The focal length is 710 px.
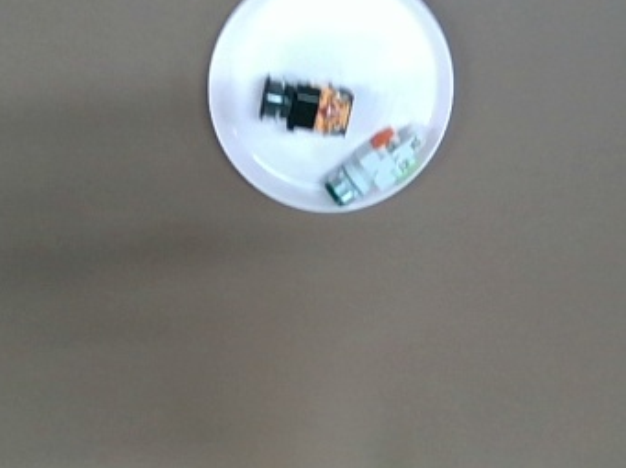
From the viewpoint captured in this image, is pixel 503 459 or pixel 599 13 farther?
pixel 503 459

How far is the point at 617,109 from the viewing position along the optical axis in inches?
22.09

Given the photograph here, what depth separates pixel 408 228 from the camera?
1.926ft

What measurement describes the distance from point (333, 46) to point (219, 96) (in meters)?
0.094

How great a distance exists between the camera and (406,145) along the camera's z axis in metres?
0.536

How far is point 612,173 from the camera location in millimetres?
578

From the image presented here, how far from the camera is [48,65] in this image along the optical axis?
532 mm

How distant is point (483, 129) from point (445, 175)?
4.7cm

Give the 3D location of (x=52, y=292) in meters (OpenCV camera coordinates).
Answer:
(-0.218, 0.049, 0.592)

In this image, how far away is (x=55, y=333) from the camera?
60.5 centimetres

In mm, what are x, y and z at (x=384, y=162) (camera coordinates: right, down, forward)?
(54, -54, 537)

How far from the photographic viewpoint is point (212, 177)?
56.6 centimetres

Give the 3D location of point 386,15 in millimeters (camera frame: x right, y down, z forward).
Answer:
(55, -163, 529)

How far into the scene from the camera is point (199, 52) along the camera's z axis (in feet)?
1.752

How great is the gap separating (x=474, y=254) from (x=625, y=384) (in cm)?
19.7

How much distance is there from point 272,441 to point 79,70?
36.2 cm

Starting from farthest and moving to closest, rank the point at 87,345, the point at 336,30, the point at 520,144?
1. the point at 87,345
2. the point at 520,144
3. the point at 336,30

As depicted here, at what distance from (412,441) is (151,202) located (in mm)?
321

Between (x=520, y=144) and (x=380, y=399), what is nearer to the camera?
(x=520, y=144)

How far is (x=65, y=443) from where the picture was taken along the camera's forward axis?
641mm

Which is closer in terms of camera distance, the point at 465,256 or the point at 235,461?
the point at 465,256

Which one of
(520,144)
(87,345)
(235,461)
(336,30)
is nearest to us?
(336,30)

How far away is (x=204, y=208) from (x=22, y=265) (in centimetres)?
15.9
